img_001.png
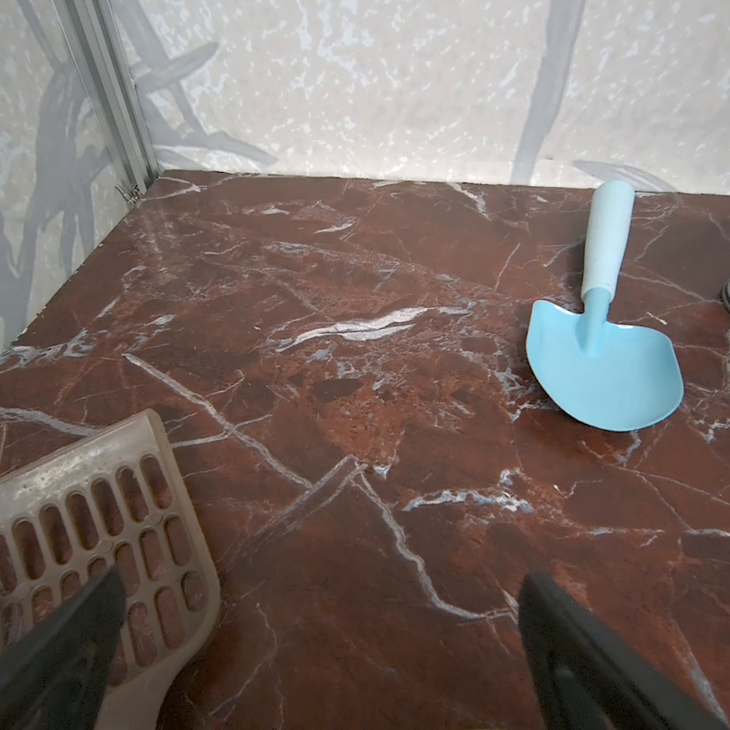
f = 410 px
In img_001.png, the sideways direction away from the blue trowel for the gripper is left.
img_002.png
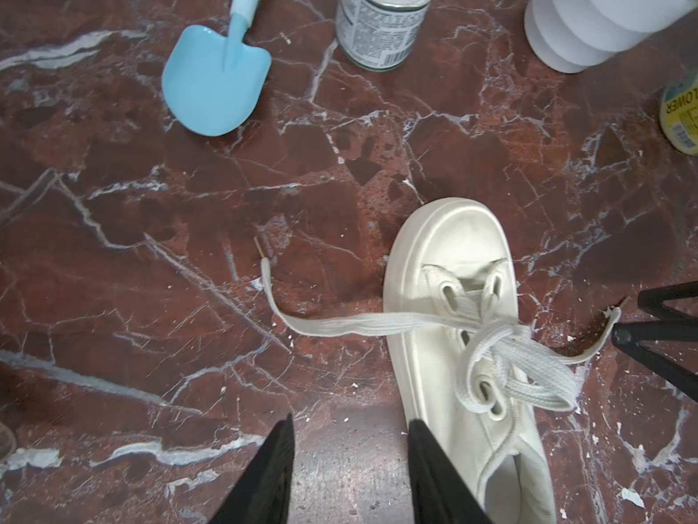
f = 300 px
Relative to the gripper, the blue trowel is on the left.
